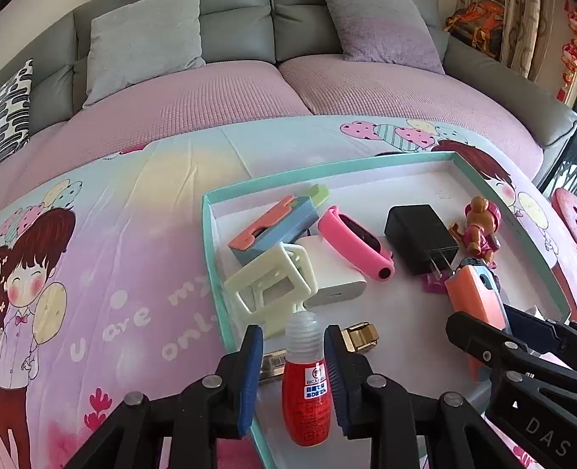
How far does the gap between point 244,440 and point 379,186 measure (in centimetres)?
24.7

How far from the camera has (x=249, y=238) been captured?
0.177m

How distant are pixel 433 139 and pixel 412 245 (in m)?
0.250

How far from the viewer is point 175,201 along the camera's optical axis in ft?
0.795

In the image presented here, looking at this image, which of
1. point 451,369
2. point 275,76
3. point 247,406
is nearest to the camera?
point 247,406

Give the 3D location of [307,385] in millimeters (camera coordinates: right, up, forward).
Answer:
(9, -70, 107)

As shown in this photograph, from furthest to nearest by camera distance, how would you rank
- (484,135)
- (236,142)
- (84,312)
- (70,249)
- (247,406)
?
(484,135) > (236,142) > (70,249) > (84,312) > (247,406)

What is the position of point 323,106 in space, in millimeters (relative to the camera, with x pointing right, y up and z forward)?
(66, 248, 455)

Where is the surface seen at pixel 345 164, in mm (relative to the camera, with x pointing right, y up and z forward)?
(52, 65, 232)

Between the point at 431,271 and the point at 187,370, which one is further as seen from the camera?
the point at 431,271

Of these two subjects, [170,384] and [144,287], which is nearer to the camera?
[170,384]

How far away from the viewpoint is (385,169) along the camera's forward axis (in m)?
0.249

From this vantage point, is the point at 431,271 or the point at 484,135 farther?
the point at 484,135

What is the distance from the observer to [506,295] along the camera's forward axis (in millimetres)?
169

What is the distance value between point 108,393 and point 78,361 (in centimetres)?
4.4

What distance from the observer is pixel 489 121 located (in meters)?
0.474

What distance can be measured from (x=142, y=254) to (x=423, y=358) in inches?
9.43

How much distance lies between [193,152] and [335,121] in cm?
19.9

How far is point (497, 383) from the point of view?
0.067 meters

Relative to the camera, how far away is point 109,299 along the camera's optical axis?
6.98 inches

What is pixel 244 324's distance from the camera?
0.154m

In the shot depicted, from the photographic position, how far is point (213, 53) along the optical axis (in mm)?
665

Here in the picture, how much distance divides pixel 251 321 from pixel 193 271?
72mm
